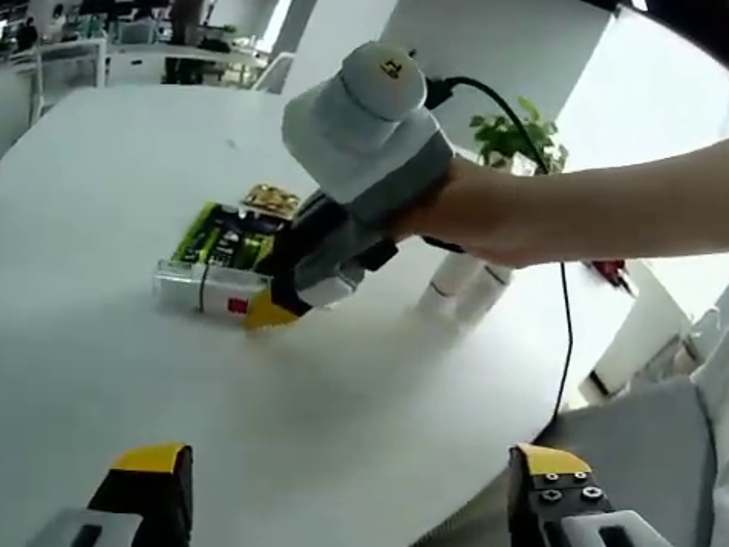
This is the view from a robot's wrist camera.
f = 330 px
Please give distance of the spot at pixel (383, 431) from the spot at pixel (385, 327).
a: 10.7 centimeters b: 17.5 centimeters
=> a
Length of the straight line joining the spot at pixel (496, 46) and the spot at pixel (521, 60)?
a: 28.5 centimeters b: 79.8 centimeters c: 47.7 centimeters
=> a
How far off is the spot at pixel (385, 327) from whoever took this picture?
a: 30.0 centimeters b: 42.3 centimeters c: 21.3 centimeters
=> a
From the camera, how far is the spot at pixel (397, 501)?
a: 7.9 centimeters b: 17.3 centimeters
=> b
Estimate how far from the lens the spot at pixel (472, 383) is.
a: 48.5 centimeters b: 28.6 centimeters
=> b
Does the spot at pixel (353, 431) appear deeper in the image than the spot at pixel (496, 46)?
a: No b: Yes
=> a
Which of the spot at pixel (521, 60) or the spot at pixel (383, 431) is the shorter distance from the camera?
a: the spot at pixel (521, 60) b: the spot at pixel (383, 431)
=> b
